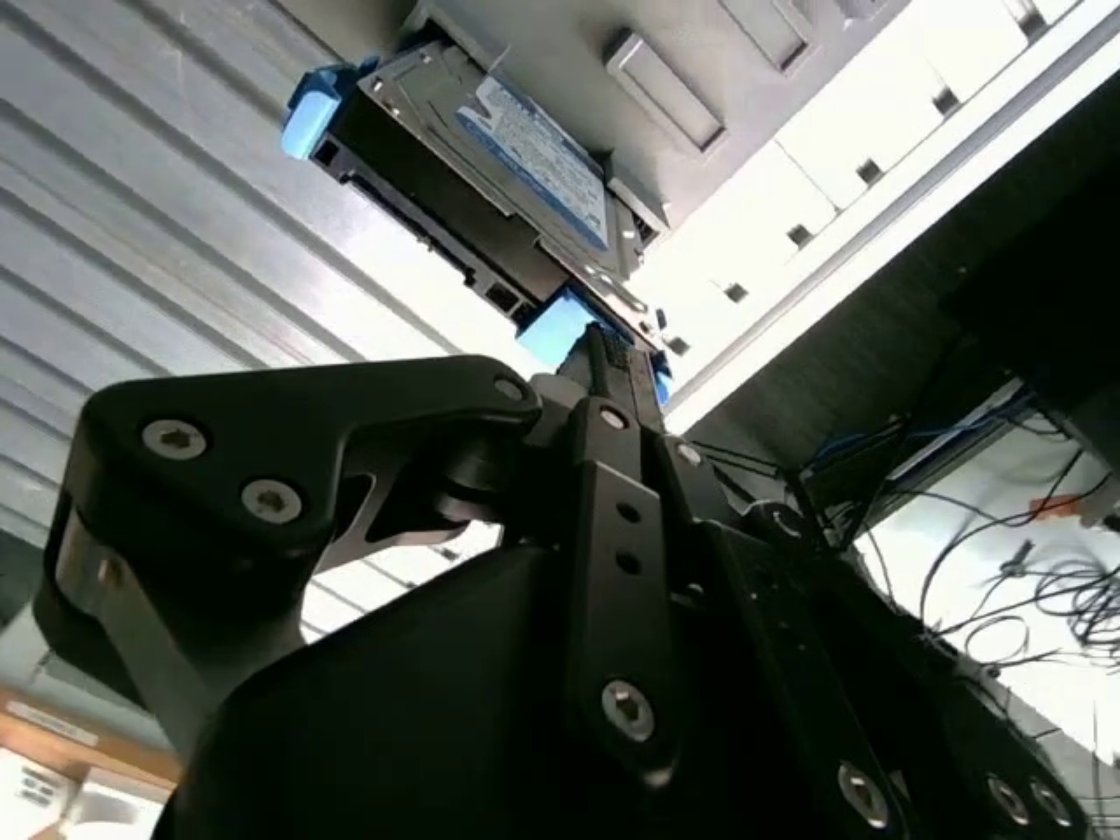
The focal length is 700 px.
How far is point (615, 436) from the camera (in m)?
0.114
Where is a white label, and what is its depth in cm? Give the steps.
Position in the image: (518, 132)
Opposite edges: (476, 94), (606, 214)
Span in the image = √((606 − 476)² + (214 − 94)²) = 177 px
Real span ≈ 5.7 cm
Depth = focal length × real span ÷ span in the image = 700 × 5.7 ÷ 177 = 22.5 cm
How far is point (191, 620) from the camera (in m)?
0.069
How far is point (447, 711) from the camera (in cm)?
6.4
